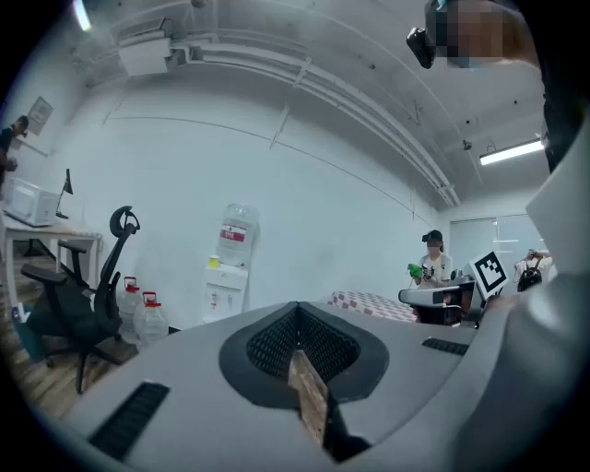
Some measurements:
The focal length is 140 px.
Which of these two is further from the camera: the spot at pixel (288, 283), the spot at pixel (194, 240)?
the spot at pixel (288, 283)
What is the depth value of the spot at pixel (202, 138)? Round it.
1.1 metres
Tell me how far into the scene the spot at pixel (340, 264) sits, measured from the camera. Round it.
1.5 metres
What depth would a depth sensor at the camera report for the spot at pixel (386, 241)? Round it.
1.7 metres
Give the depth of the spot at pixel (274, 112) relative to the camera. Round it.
1.3 metres
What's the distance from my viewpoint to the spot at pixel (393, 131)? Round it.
1.3 metres
